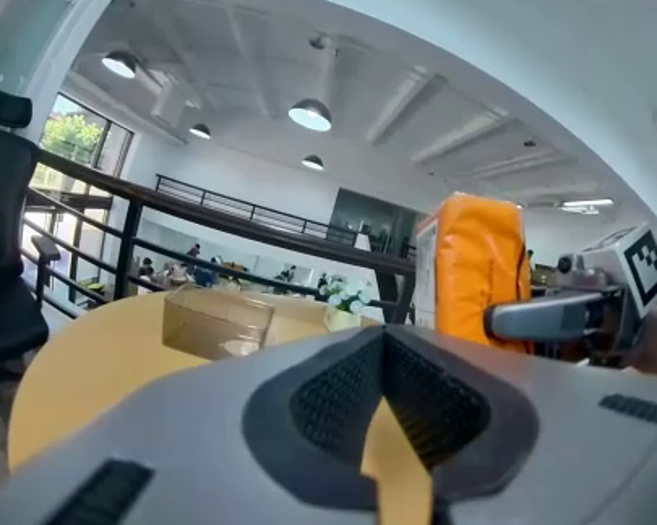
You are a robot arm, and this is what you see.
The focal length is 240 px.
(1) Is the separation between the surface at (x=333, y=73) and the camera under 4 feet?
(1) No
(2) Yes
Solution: 1
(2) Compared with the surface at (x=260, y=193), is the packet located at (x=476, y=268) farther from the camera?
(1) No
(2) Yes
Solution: 1
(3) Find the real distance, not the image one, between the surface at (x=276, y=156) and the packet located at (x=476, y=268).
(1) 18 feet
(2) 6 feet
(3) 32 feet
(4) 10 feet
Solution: 1
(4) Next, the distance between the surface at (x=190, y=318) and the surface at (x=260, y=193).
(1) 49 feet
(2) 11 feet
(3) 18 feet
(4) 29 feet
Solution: 3
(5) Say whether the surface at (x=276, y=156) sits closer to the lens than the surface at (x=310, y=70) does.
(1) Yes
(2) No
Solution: 2
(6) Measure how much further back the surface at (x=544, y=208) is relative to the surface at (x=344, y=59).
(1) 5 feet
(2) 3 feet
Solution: 1
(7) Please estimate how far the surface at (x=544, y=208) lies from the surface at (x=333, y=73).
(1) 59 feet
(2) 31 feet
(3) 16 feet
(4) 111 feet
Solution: 3
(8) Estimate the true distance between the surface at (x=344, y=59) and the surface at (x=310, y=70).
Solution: 2 feet
